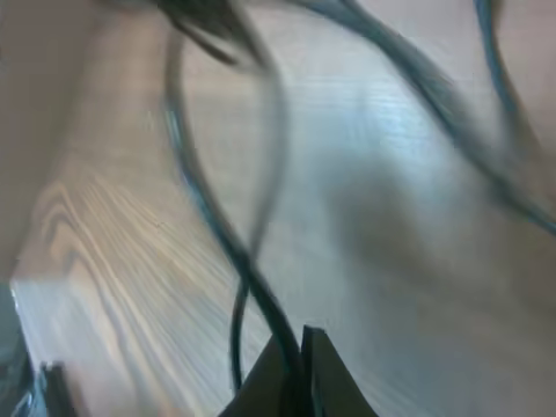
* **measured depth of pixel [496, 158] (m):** 0.15
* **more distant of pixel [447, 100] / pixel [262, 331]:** pixel [262, 331]
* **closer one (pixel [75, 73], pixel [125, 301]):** pixel [125, 301]
